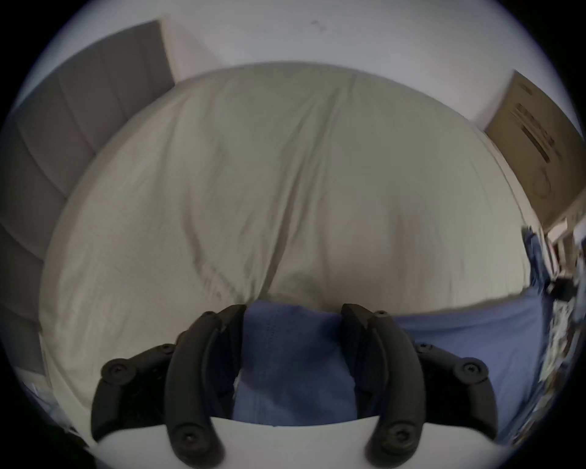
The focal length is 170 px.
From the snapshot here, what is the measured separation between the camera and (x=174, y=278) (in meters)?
0.129

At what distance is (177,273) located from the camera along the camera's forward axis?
13.2cm

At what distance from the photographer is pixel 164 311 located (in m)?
0.113

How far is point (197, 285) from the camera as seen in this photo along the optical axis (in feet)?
0.430

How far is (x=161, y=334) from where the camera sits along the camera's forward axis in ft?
0.338

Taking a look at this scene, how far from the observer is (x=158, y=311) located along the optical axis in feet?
0.366

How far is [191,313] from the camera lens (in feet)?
0.389

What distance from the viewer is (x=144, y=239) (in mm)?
140

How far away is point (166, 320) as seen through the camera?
0.110m
